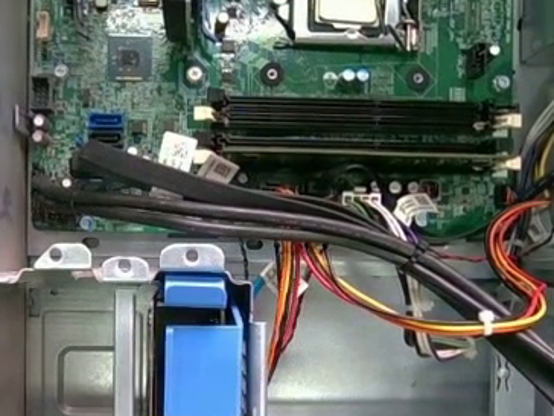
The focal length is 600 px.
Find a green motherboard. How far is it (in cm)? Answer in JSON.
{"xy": [104, 54], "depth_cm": 29.9}
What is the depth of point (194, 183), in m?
0.231
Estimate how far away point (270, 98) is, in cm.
29.3
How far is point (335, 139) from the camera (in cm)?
29.4
